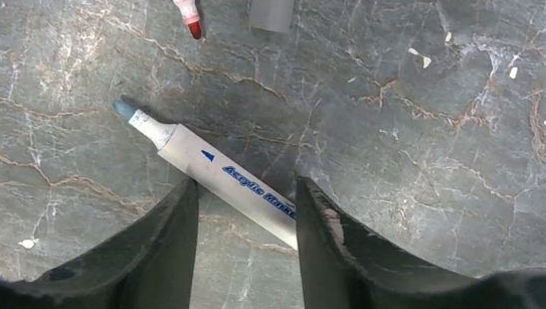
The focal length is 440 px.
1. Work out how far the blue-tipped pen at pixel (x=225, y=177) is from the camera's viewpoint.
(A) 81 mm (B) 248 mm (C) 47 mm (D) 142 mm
(D)
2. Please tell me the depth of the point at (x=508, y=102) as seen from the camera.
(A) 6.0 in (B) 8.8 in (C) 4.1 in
(A)
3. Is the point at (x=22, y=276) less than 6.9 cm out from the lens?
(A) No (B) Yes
(A)
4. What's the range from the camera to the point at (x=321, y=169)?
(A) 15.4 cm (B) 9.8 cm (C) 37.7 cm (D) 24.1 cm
(A)
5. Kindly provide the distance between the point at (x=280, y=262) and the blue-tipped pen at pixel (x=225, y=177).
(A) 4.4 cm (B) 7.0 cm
(A)
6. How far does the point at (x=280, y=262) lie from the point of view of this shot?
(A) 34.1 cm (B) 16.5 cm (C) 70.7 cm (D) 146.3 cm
(B)
